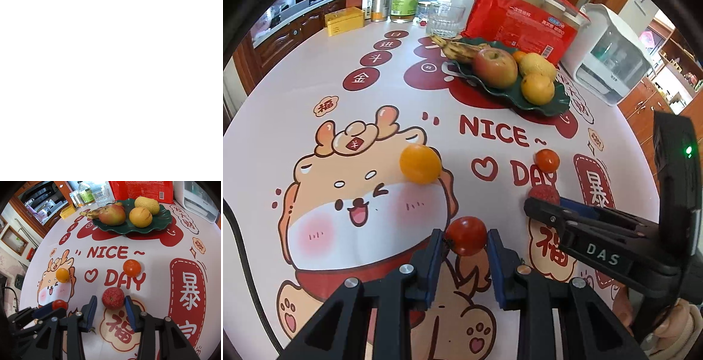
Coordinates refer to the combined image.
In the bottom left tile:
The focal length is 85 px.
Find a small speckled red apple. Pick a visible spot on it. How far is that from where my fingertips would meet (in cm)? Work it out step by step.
Where the fingertips would meet: at (111, 298), depth ≈ 12.9 cm
Small speckled red apple: at (113, 298), depth ≈ 10.7 cm
Forward = object depth − fingertip depth = 10.7 − 12.9 = -2.2 cm
Right of the fingertips ≈ 0.2 cm
Down from the fingertips ≈ -0.7 cm
Straight-line distance = √(forward² + right² + down²) = √((-2.2)² + 0.2² + (-0.7)²) = 2.3 cm
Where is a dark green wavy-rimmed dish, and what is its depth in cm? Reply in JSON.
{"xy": [164, 221], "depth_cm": 14.7}
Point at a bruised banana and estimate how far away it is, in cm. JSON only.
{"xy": [92, 214], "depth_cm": 18.9}
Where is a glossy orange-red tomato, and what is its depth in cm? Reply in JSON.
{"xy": [132, 268], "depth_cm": 12.2}
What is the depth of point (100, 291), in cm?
14.5
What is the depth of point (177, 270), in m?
0.12
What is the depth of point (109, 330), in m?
0.12
